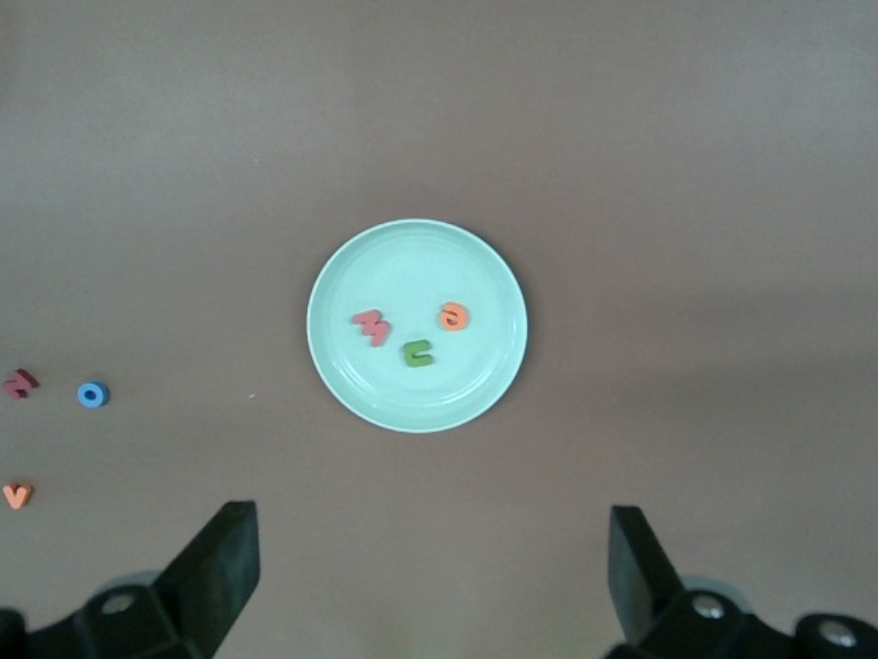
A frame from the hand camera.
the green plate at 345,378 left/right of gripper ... Left.
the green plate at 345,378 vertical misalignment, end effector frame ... Down 2.3 in.
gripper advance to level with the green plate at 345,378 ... 15.6 in.
